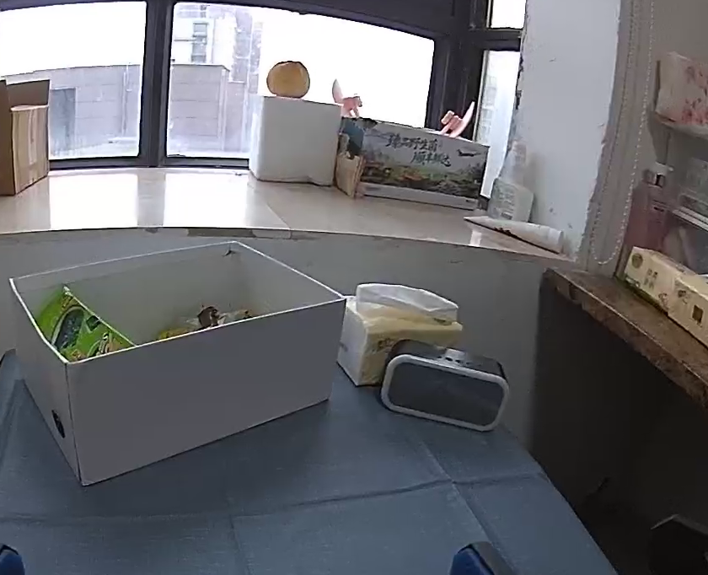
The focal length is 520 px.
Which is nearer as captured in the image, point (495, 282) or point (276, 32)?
point (495, 282)

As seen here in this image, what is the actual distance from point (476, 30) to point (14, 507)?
4.436 ft

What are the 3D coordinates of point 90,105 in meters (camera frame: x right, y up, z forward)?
(-0.569, 0.447, 1.033)

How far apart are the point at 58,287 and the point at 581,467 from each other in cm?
123.0

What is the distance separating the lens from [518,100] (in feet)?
3.465

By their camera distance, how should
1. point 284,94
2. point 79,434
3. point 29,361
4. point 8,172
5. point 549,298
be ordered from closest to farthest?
point 79,434, point 29,361, point 8,172, point 549,298, point 284,94

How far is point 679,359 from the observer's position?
0.615 m

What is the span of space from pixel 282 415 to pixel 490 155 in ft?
2.997

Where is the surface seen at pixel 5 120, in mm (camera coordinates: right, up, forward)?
(-562, 322, 709)

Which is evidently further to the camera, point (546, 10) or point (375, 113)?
point (375, 113)

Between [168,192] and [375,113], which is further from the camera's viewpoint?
[375,113]

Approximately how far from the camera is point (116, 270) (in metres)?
0.533

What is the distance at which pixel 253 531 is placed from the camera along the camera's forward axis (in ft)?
1.183

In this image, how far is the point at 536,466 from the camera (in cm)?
51.2

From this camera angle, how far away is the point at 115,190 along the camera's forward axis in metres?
0.827

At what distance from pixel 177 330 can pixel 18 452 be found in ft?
0.834

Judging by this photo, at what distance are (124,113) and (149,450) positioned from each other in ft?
3.055

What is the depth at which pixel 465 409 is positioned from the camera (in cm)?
54.9

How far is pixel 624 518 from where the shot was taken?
4.111ft

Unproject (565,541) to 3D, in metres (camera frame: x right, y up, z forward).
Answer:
(0.209, -0.218, 0.412)

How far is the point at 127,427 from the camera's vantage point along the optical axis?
37.4cm

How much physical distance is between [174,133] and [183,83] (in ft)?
0.411

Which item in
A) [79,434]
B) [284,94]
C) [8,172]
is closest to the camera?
[79,434]
